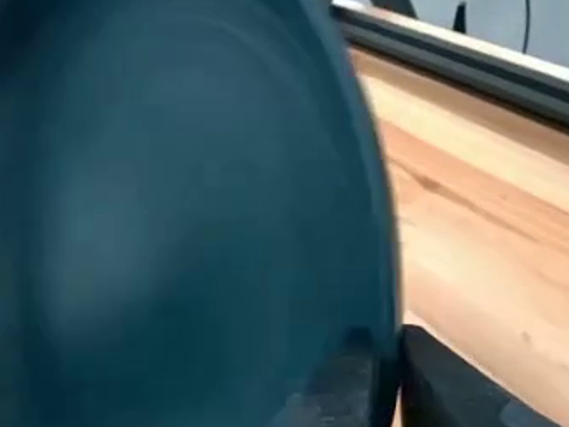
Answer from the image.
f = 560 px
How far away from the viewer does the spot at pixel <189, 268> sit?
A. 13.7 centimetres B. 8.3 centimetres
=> A
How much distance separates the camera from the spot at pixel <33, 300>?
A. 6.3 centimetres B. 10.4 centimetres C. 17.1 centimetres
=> C
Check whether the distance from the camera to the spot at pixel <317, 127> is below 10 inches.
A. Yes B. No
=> A
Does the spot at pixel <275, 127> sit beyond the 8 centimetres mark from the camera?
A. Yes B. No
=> A
